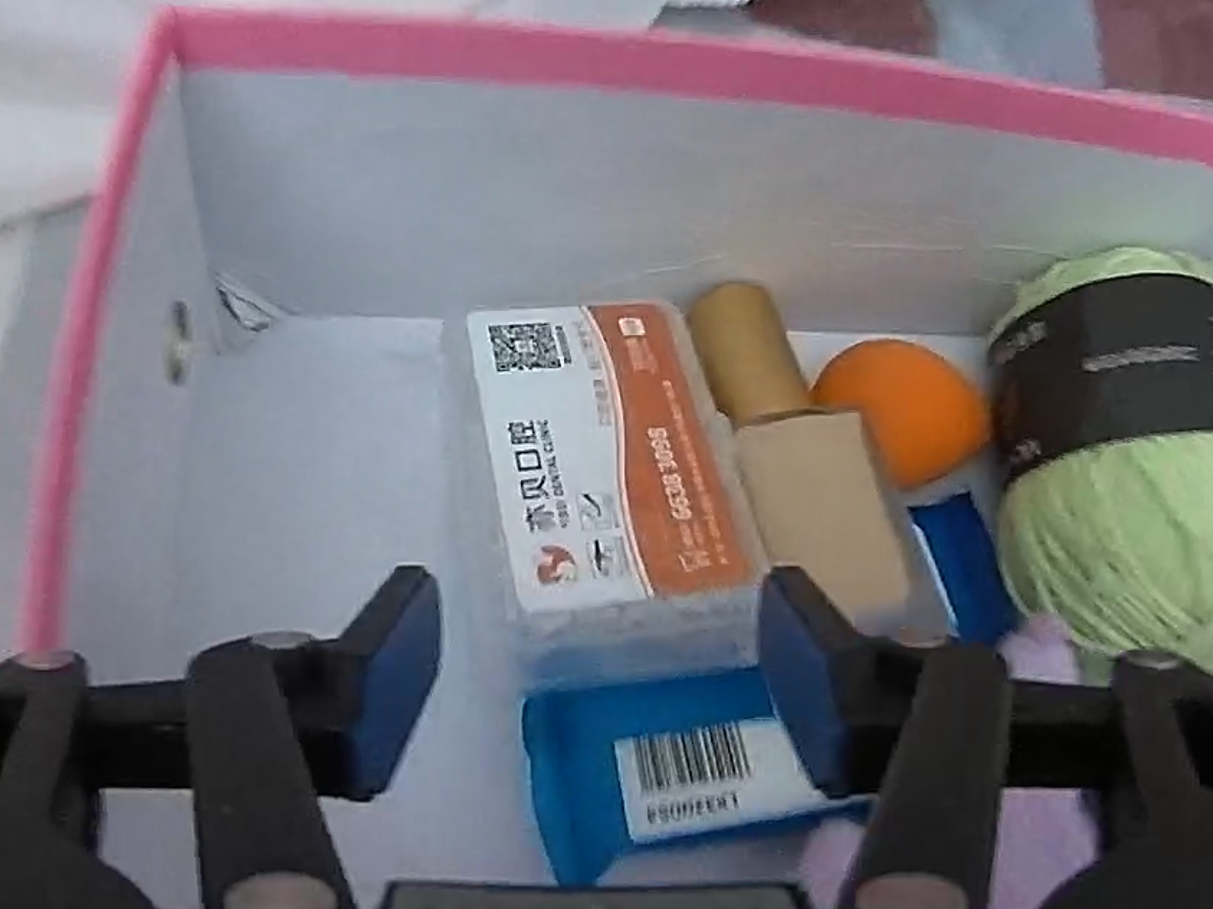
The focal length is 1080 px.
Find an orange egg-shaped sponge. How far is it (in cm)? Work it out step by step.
Location: (925, 410)
Edges: (849, 348), (963, 462)
Apparent span = √((963 − 849)² + (462 − 348)²) = 161 px
Real span ≈ 4.2 cm
Depth = focal length × real span ÷ apparent span = 1080 × 4.2 ÷ 161 = 28.2 cm
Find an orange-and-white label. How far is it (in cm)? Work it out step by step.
Location: (615, 495)
Edges: (492, 470), (706, 433)
Apparent span = √((706 − 492)² + (470 − 433)²) = 217 px
Real span ≈ 4.8 cm
Depth = focal length × real span ÷ apparent span = 1080 × 4.8 ÷ 217 = 23.9 cm
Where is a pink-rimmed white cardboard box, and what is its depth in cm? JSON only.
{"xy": [318, 190], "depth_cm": 23.0}
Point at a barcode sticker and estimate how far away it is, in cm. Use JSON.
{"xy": [734, 774], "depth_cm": 21.8}
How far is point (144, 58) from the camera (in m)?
0.173
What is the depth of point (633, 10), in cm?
30.1
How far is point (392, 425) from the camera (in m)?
0.267
